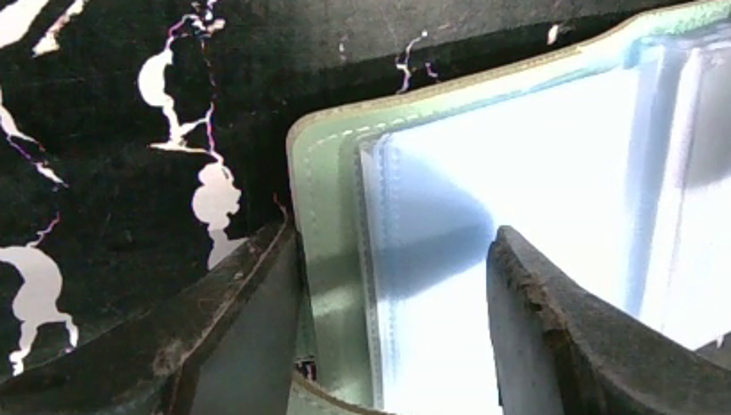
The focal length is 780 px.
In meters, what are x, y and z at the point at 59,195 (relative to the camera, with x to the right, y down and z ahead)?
(-0.049, -0.002, 0.128)

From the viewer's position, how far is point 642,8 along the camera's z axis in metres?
0.151

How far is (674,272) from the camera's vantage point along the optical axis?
19.2cm

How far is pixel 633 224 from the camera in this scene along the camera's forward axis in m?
0.175

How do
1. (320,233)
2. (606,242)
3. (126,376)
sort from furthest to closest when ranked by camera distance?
(606,242), (320,233), (126,376)

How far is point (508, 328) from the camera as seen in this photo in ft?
0.379

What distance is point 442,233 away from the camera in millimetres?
151

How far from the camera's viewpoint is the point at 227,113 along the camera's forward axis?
0.130m

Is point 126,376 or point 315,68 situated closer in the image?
point 126,376

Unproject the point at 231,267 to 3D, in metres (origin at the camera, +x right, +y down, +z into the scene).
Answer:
(-0.019, 0.008, 0.115)

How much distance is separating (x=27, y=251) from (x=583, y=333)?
92mm

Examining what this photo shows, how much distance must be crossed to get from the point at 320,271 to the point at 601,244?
0.068m

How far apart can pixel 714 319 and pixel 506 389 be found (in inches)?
4.67

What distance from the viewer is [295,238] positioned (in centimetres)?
13.9

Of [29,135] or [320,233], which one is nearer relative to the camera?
[29,135]

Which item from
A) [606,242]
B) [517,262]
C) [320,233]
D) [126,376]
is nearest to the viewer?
[126,376]

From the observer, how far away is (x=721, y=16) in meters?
0.155

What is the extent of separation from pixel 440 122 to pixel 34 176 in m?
0.068

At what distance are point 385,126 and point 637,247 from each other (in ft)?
0.263

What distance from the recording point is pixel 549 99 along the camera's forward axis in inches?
5.71

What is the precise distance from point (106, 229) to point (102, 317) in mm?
20

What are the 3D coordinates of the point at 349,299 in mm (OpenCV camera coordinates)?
(-3, 17, 151)

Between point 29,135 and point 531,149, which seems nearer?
point 29,135
